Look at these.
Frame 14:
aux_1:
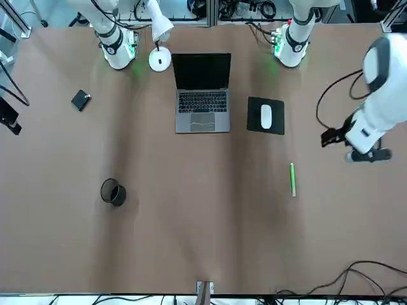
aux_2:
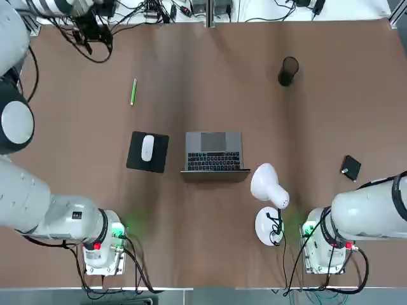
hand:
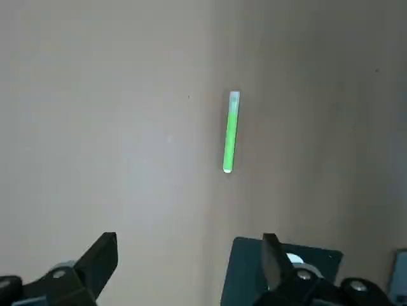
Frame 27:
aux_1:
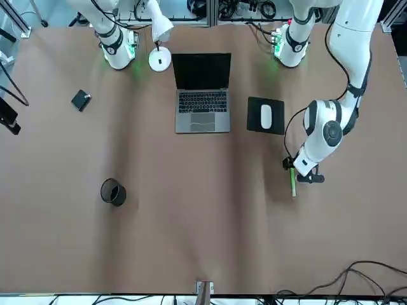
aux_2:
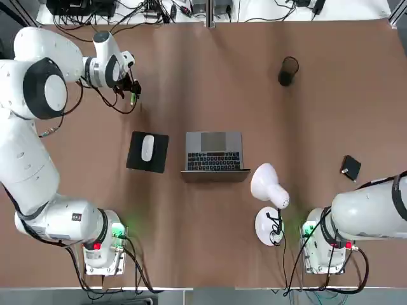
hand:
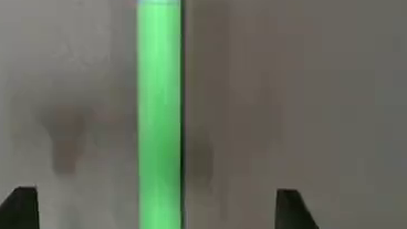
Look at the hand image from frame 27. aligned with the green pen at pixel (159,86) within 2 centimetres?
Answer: no
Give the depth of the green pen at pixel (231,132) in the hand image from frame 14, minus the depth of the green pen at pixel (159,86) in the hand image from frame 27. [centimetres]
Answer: 24.7 centimetres
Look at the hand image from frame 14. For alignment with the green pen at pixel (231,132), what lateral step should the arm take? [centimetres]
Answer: right: 4.8 centimetres
